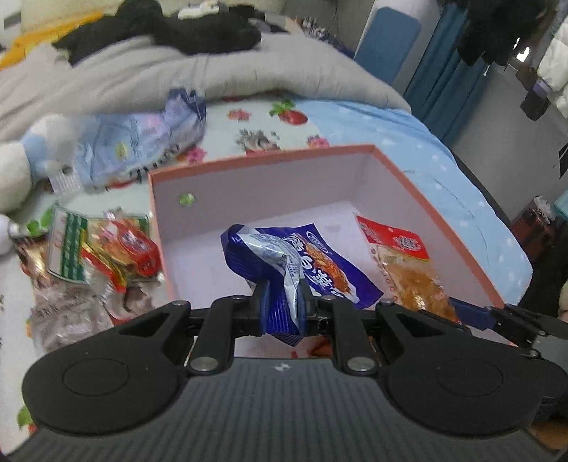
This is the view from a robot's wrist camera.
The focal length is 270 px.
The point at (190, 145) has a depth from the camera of 438mm.
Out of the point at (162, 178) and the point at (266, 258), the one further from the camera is the point at (162, 178).
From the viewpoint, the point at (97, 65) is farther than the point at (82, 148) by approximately 79mm.
